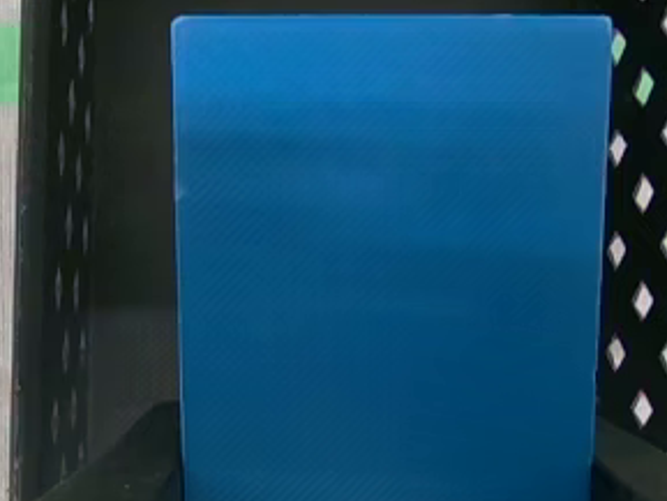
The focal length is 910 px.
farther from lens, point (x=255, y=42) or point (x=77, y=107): point (x=77, y=107)
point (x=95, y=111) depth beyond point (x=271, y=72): 4.8 in
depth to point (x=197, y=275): 3.4 in
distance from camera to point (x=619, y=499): 3.2 in
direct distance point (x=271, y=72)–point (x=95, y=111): 5.3 in
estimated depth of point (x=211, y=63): 3.3 in
